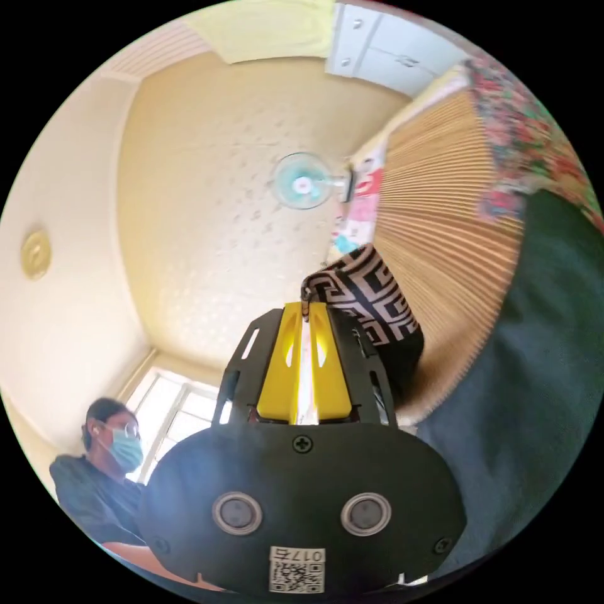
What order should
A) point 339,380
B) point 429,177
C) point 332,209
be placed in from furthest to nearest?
point 332,209
point 429,177
point 339,380

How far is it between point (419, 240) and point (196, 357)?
288.2cm

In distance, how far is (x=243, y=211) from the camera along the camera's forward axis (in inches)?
53.61

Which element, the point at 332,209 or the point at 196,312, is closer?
the point at 332,209

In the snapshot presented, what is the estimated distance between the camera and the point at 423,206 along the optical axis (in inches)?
12.72

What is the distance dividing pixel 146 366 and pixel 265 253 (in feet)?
8.733

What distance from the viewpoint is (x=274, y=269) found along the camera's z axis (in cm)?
163.1

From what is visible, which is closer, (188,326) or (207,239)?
(207,239)

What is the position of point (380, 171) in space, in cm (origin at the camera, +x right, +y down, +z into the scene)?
(31.8, -54.1, 53.0)

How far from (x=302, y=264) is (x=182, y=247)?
1.258 m

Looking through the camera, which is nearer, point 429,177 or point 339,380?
point 339,380

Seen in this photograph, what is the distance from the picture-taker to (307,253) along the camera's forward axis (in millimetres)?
1536

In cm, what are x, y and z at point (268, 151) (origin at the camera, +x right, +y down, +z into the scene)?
(-25.6, -127.7, 109.4)

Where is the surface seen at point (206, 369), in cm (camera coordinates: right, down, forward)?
(-147.2, 95.3, 246.0)

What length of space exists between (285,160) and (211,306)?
5.372 feet

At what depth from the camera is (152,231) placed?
4.703 feet

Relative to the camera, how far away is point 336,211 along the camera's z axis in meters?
1.327

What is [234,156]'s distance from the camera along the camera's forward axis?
1109 millimetres

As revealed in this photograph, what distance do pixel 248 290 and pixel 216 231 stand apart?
671 millimetres

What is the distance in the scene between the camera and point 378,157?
0.528m

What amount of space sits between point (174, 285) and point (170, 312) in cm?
43.4

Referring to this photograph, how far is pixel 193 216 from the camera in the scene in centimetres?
137.8

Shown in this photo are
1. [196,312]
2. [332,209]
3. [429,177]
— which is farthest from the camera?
[196,312]
